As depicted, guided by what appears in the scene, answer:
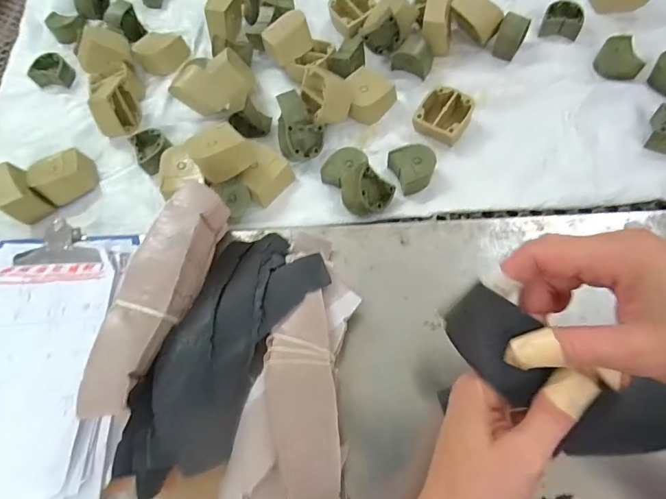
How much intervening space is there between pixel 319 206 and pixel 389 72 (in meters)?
0.217

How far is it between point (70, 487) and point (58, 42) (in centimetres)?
59.6

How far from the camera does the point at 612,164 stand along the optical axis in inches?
16.51

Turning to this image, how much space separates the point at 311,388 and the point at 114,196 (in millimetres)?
324

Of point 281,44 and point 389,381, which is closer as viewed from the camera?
point 389,381

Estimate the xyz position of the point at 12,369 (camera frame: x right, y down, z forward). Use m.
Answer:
(-0.260, 0.098, 0.330)

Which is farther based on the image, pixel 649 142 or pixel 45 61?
pixel 45 61

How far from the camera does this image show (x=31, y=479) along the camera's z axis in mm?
293

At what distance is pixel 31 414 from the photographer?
1.026ft

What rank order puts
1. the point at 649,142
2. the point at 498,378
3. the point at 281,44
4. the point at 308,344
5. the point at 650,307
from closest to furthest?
the point at 650,307 → the point at 498,378 → the point at 308,344 → the point at 649,142 → the point at 281,44

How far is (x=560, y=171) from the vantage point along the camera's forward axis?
16.45 inches

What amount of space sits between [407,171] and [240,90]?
0.727 ft

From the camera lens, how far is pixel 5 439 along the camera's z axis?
307 millimetres

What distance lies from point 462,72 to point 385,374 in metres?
0.378

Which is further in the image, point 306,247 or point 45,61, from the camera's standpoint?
point 45,61

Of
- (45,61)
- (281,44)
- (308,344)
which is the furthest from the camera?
(45,61)

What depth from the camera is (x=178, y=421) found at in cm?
28.0

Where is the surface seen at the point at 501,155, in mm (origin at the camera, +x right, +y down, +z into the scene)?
(180, -100, 434)

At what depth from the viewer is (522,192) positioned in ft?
1.338

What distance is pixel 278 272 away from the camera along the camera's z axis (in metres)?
0.336

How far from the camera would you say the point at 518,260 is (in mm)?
212

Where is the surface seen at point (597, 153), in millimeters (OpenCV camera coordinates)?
(277, -101, 428)

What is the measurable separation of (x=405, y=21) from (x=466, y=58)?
9.1cm
